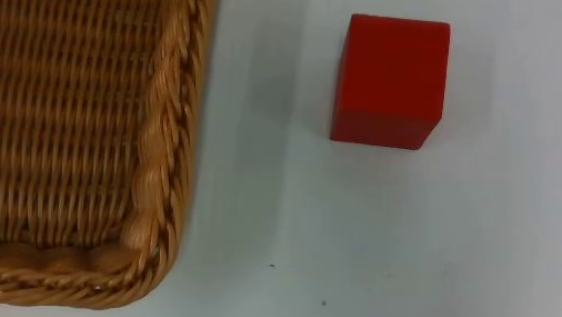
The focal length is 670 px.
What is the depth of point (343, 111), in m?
0.337
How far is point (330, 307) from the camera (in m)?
0.359
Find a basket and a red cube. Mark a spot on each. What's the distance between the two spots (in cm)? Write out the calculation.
Basket: at (163, 125), depth ≈ 32.5 cm
Red cube: at (391, 79), depth ≈ 33.3 cm
Offset in the image plane ≈ 11.3 cm
Depth offset = 33.3 - 32.5 = 0.8 cm
Distance = √(offset in the image plane² + depth offset²) = √(11.3² + 0.8²) = 11.3 cm
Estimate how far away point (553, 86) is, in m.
0.379
